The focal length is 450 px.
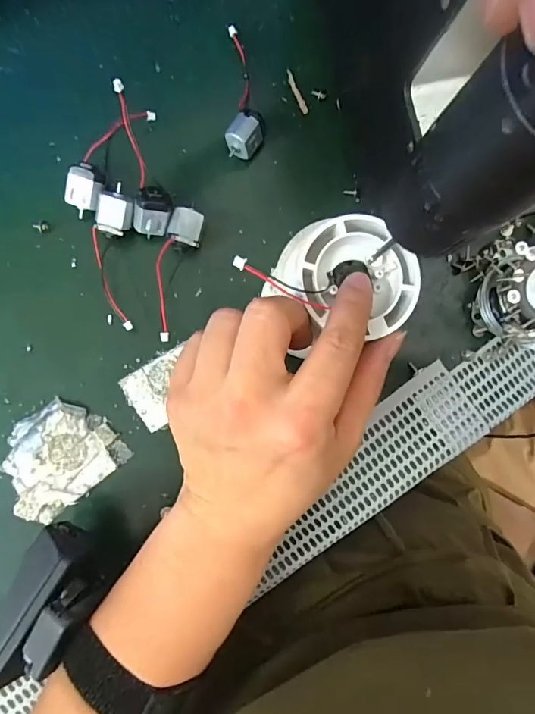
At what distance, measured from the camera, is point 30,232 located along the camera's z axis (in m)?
0.256

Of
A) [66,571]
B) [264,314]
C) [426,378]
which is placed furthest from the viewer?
[426,378]

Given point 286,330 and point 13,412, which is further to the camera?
point 13,412

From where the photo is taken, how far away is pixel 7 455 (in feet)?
0.827

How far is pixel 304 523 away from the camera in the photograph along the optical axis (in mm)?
267

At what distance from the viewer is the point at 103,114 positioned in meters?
0.264

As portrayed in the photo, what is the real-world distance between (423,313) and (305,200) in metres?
0.101

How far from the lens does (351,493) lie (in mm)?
271

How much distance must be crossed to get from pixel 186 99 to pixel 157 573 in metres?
0.260

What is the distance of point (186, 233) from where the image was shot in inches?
9.83

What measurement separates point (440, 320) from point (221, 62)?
0.677 ft

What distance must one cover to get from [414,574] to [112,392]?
218mm

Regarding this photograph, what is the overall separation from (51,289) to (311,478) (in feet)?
0.609

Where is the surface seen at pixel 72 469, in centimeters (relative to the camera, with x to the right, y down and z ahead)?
(-11.0, 6.3, 25.3)

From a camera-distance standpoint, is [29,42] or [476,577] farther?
[476,577]

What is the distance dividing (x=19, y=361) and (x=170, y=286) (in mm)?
96

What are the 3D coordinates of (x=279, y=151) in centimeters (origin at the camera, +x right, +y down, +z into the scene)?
(0.7, -12.6, 27.5)

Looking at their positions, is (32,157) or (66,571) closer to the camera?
(66,571)

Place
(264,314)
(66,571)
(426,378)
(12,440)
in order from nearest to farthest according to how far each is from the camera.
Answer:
1. (264,314)
2. (66,571)
3. (12,440)
4. (426,378)

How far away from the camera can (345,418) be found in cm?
19.2

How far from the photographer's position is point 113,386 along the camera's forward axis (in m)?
0.260

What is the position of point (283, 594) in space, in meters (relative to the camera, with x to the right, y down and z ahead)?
(0.010, 0.151, 0.285)

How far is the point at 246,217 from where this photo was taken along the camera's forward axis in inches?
10.75
